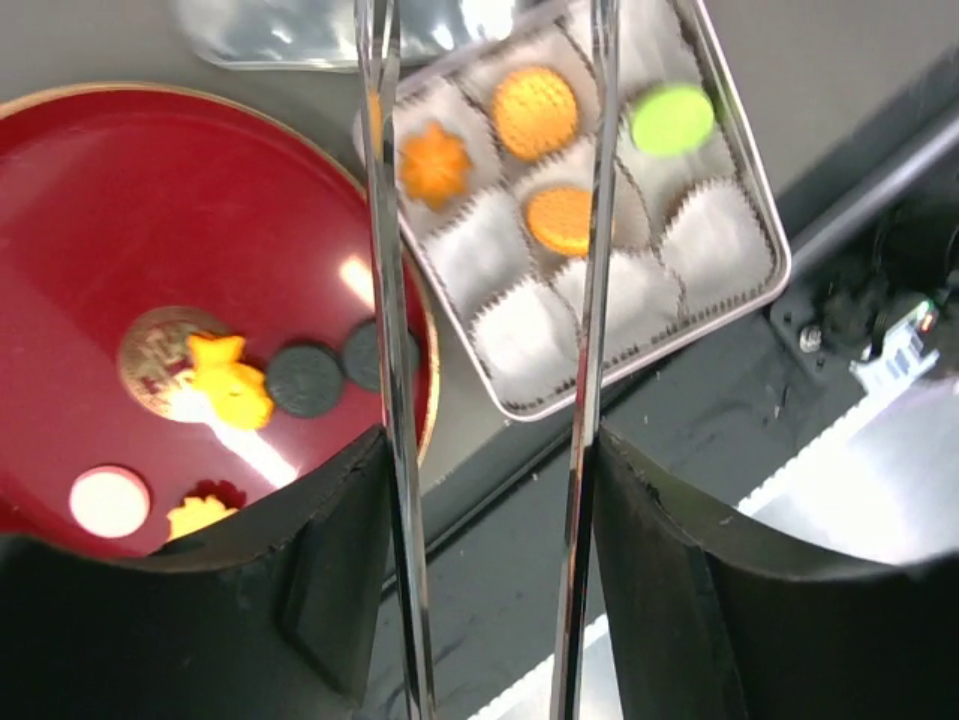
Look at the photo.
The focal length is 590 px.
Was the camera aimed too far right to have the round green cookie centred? No
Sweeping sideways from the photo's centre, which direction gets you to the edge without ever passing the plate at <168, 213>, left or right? Right
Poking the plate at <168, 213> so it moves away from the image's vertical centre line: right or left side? Right
